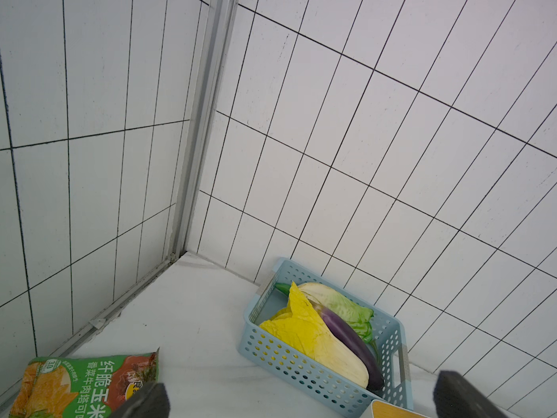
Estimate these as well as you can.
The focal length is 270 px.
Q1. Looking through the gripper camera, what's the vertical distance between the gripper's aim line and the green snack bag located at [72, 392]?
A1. About 0.196 m down.

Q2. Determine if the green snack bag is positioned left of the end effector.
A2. yes

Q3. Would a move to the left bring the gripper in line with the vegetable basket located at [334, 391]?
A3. no

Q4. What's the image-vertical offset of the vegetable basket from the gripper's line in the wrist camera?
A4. Target offset 0.304 m down.

